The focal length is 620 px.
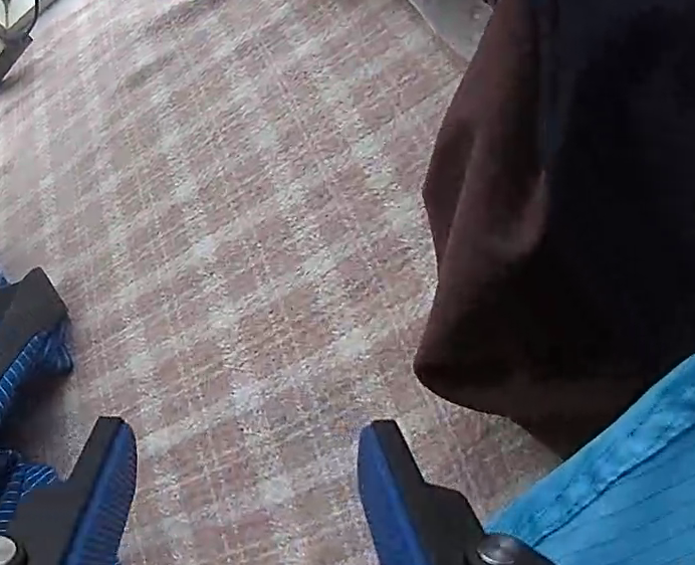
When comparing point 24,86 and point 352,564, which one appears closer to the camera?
point 352,564

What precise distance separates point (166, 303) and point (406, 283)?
120 mm

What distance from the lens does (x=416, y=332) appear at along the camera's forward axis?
0.23 meters

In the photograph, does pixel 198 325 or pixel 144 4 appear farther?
pixel 144 4

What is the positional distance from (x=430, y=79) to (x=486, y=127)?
0.14 m

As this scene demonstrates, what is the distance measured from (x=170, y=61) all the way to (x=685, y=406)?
35.2cm

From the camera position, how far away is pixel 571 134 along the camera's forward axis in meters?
0.12

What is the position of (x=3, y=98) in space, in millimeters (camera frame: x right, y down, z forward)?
(-293, -162, 461)

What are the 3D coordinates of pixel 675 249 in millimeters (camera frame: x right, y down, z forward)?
(68, -6, 115)

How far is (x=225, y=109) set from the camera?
0.33m

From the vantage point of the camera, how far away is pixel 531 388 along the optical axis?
16.8 cm

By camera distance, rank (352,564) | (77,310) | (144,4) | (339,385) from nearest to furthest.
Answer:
(352,564) → (339,385) → (77,310) → (144,4)

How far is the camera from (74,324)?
1.026 feet

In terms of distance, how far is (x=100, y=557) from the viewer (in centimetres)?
8.5

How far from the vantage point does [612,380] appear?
15.3 centimetres

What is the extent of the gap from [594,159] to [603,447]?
6.0 centimetres

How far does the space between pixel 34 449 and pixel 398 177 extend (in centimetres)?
23.1

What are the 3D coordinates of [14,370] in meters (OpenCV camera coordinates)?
(-0.164, 0.045, 0.275)

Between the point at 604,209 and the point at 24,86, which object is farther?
the point at 24,86

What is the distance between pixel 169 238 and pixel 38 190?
0.14m

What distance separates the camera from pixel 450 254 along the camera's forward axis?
0.16m

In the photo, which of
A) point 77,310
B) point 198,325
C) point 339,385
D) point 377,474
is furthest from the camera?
point 77,310

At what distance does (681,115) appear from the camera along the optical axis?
10.2cm
